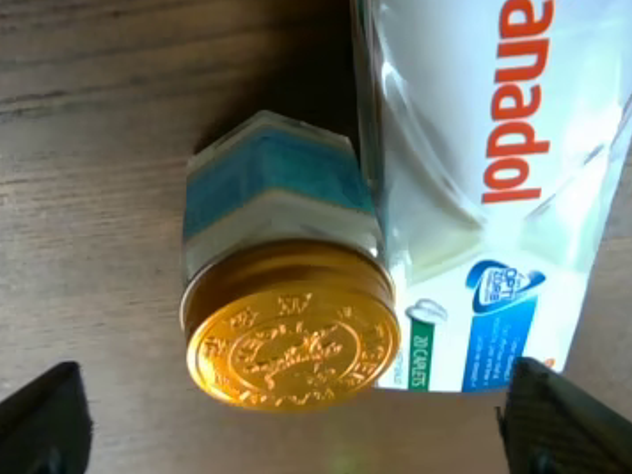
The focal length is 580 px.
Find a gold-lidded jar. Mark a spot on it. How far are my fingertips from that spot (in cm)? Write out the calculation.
Where the fingertips would meet: pixel (297, 392), depth ≈ 9.5 cm
Gold-lidded jar: pixel (290, 325), depth ≈ 9.7 cm
Forward = object depth − fingertip depth = 9.7 − 9.5 = 0.2 cm
Right of the fingertips ≈ -0.1 cm
Down from the fingertips ≈ -1.0 cm
Distance = √(forward² + right² + down²) = √(0.2² + (-0.1)² + (-1.0)²) = 1.0 cm
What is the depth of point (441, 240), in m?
0.115
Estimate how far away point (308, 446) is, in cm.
22.7
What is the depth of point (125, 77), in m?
0.123
